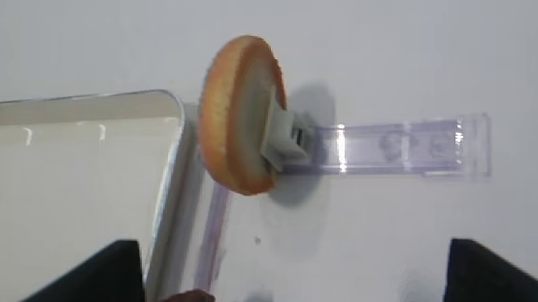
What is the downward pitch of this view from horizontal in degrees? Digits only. 57
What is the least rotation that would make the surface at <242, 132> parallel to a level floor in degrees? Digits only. 83
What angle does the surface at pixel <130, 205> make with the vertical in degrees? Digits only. 89
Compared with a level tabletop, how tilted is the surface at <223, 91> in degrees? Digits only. 6
